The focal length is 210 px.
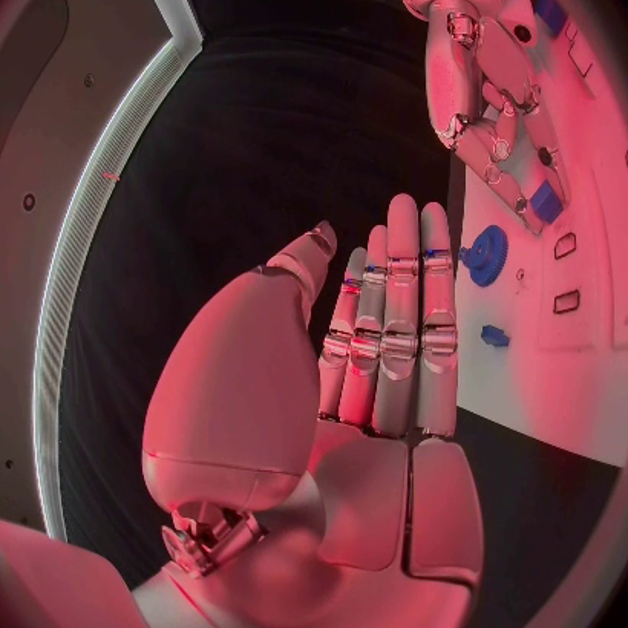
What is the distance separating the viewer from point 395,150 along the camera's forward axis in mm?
587

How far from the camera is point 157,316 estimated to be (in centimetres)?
60.9

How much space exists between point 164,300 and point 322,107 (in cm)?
80.5

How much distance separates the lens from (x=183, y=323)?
600 mm

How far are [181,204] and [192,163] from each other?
0.520ft

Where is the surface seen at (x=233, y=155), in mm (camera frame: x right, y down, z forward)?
(-291, -466, 644)

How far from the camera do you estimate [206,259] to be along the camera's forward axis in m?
0.61

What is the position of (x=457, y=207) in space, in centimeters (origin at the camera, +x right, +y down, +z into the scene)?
(25.1, -14.2, 29.7)

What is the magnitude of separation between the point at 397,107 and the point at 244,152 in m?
0.60

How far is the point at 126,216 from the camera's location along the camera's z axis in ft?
2.21

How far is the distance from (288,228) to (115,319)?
0.77m

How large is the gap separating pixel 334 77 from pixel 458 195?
2.369 feet

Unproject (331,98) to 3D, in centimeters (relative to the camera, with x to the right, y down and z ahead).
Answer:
(7.9, -65.3, 63.0)

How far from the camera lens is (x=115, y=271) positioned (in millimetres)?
645

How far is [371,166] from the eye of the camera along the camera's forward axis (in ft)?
1.93

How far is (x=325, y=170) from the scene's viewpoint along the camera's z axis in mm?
602

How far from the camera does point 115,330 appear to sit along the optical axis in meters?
0.61

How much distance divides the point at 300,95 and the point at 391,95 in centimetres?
36.0
